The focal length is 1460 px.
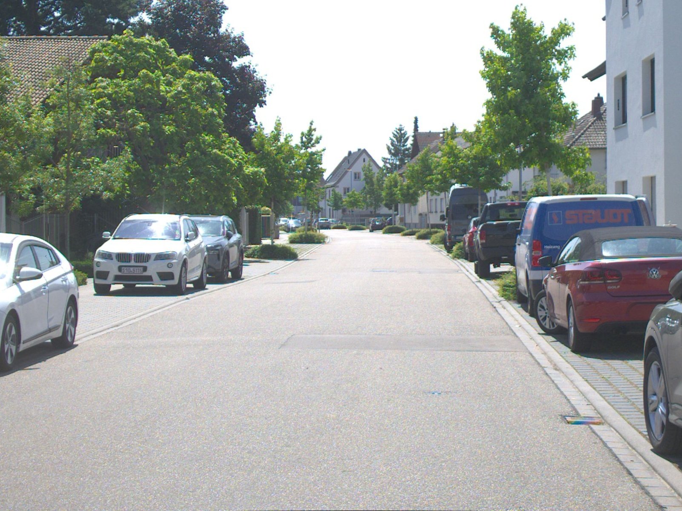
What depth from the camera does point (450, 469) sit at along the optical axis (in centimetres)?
936

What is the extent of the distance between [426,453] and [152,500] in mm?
2387

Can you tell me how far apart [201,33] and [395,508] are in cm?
6015

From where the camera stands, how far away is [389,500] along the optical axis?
8274mm

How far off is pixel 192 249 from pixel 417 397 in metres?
17.7

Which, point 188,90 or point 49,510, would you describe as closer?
point 49,510

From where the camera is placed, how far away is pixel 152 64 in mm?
51868

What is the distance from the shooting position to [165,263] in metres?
29.8

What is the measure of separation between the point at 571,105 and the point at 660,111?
925 centimetres

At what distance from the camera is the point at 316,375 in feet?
48.3

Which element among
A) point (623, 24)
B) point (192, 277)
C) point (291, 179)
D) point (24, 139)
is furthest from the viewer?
point (291, 179)

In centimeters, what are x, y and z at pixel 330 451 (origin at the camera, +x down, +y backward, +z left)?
(133, -1001, 7)

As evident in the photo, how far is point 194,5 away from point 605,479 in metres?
60.9

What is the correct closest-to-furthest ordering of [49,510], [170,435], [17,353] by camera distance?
[49,510] → [170,435] → [17,353]

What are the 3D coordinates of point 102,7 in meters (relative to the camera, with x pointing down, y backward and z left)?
(-11.32, -67.11, 10.97)

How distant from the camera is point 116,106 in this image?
162 feet

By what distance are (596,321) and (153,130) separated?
33.3m

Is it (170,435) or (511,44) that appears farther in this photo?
(511,44)

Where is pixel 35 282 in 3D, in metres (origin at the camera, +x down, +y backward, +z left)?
(0.30, -16.16, 3.38)

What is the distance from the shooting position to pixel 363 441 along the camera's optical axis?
1059 cm

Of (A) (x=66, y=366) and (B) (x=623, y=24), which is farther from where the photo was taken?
(B) (x=623, y=24)

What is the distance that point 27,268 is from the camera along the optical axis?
1647 centimetres

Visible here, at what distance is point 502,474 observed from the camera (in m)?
9.16
